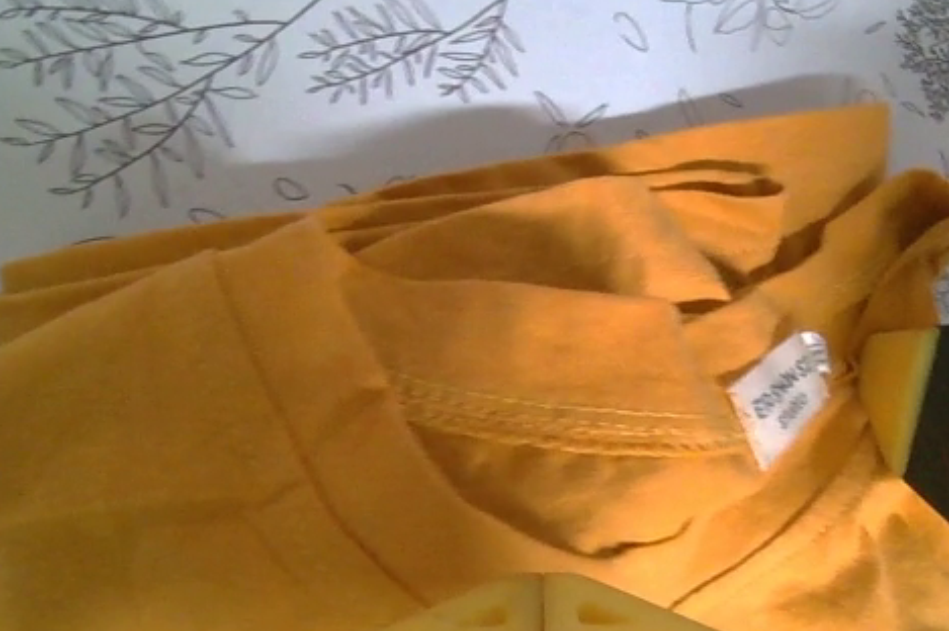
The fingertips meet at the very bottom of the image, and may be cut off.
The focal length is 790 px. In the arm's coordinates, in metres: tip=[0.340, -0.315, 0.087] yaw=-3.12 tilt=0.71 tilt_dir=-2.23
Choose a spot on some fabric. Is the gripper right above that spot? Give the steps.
Fabric: pixel (233, 443)
Where the gripper would land: (466, 572)
Offset right in the picture ≈ -0.031 m
Offset up in the picture ≈ 0.019 m
Picture right, in the arm's axes = (cos(yaw), sin(yaw)) = (cos(-3.12), sin(-3.12)) = (-1.000, -0.022)
Picture up, in the arm's axes = (-sin(yaw), cos(yaw)) = (0.022, -1.000)
Move = offset right * picture right + offset up * picture up = -0.031 * (-1.000, -0.022) + 0.019 * (0.022, -1.000) = (0.031, -0.018) m
Goal = tip + move = (0.340, -0.315) + (0.031, -0.018) = (0.371, -0.333) m
Distance to move = sqrt(0.031^2 + (-0.018)^2) = 0.036 m
Lined up (within 0.02 m)? 0.036 >= 0.02, so no
